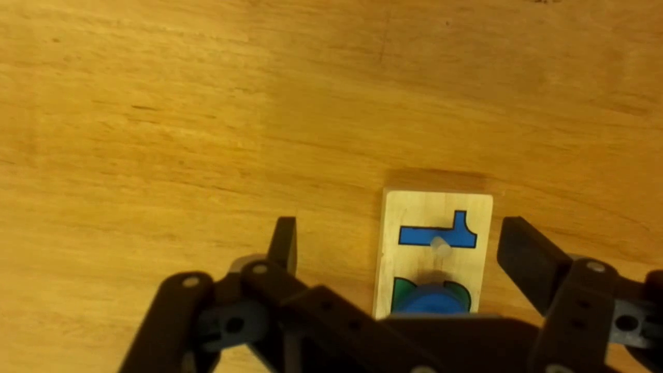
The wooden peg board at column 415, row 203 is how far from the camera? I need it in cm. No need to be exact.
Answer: 19 centimeters
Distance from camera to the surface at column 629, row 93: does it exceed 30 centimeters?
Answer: No
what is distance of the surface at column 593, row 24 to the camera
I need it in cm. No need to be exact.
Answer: 18 centimeters
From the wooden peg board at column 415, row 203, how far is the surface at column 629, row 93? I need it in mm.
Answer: 115 millimeters
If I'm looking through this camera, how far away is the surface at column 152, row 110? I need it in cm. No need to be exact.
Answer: 18 centimeters
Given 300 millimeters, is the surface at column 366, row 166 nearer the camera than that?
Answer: Yes
